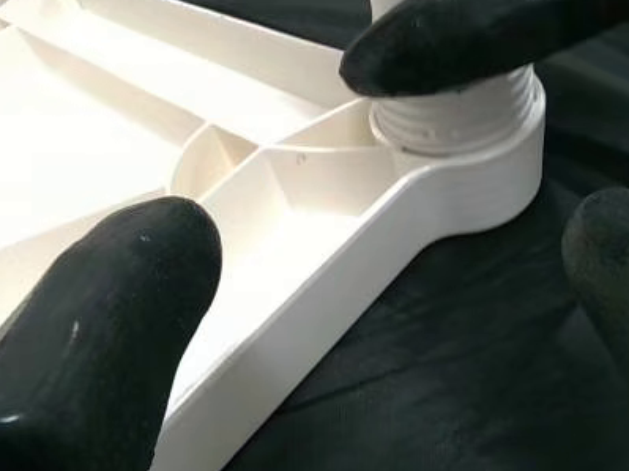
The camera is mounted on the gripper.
1. From where this photo was taken, how far away is the spot at (468,25)? Report lengths in cm.
I'd estimate 13.3 cm.
2. The spot at (388,170) closer than the spot at (130,219)?
Nope.
3. what is distance of the spot at (606,260) to the camera
Report lengths in cm.
8.5 cm from the camera.
4. Is it the case that the spot at (26,52) lies farther from the camera than the spot at (407,330)?
Yep.
5. Checking: how far is the spot at (14,137) from my camera right now? Report lengths in cm.
30.3 cm.
